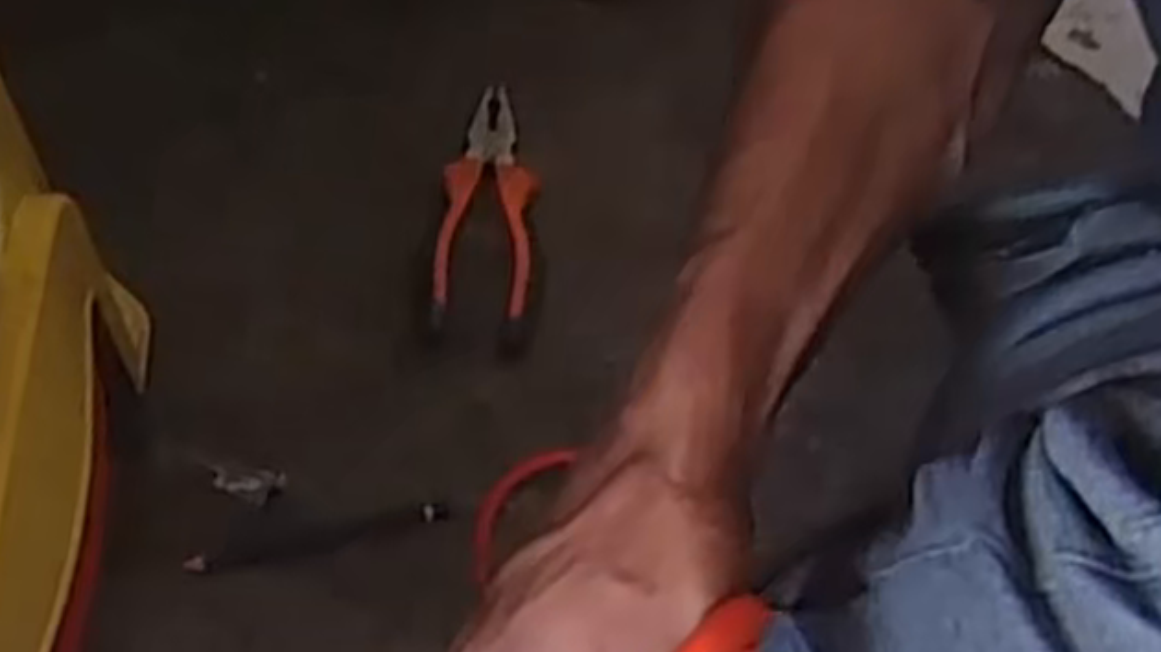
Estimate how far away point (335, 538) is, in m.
0.622
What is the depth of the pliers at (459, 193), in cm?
74.2
